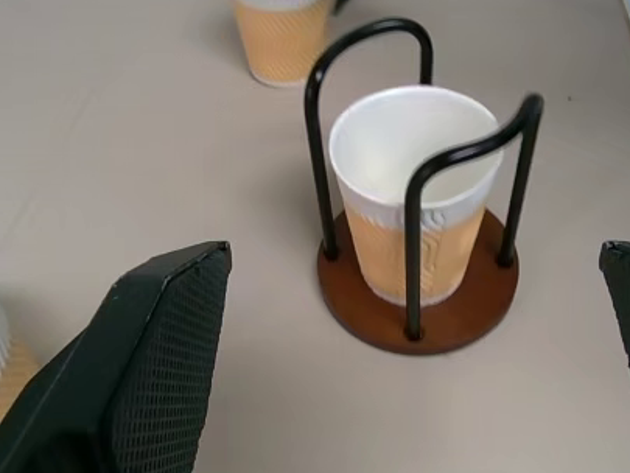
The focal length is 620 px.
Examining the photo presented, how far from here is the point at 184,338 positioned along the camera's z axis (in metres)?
0.081

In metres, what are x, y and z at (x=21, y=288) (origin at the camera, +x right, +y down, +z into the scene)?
(-0.164, 0.029, 0.351)

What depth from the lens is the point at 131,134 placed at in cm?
41.8

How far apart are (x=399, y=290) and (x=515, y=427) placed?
8.0 centimetres

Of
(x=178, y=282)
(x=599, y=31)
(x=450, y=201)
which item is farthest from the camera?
(x=599, y=31)

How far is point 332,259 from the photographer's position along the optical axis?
327 millimetres

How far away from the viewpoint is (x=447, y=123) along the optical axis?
273 mm

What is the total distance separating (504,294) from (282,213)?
13.3cm

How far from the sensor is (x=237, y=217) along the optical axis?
36.2cm

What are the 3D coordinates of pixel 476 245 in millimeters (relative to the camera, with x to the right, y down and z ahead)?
(86, 4, 322)

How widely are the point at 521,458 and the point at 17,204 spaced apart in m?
0.325

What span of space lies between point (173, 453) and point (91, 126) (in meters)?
0.390

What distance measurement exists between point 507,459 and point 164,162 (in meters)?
0.267

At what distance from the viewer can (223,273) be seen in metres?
0.100

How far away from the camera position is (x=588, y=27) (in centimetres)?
43.8

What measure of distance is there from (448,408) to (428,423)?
1.2cm

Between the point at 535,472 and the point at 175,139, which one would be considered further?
the point at 175,139

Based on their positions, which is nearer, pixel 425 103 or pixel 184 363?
pixel 184 363

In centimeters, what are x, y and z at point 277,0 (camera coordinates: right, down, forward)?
(-2.3, -14.5, 37.4)

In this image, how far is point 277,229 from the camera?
0.352 meters

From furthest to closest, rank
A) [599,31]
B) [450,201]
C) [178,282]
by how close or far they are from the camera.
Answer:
1. [599,31]
2. [450,201]
3. [178,282]

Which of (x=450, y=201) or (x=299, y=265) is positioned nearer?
(x=450, y=201)

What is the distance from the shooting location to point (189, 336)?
0.273ft
